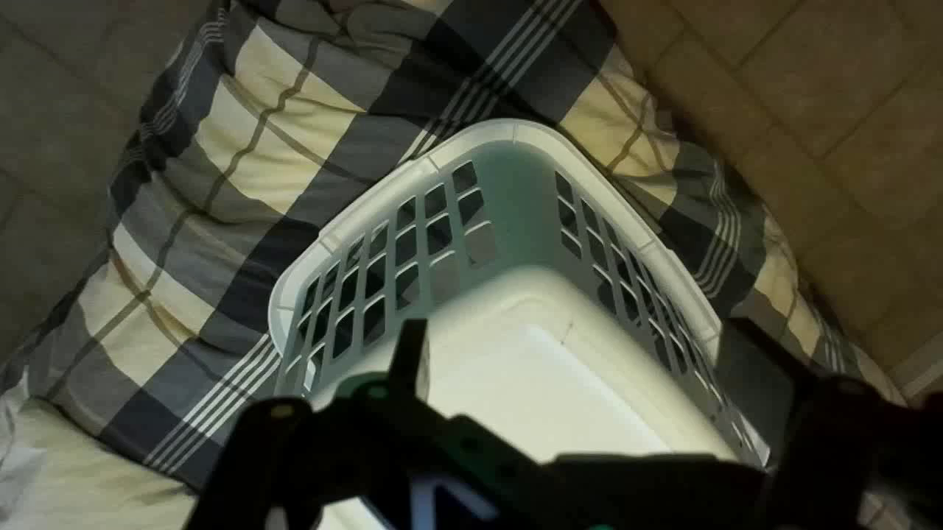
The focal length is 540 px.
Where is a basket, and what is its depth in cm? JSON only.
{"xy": [496, 244], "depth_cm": 38.7}
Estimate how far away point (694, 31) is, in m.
1.21
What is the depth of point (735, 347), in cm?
15.0
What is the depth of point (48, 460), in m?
0.65
